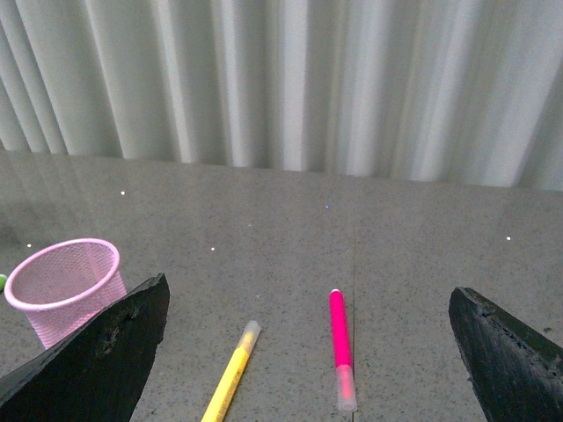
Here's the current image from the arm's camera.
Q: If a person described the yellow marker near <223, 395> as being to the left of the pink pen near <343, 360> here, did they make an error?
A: No
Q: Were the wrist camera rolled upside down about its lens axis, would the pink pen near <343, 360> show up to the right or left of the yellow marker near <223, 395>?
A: Left
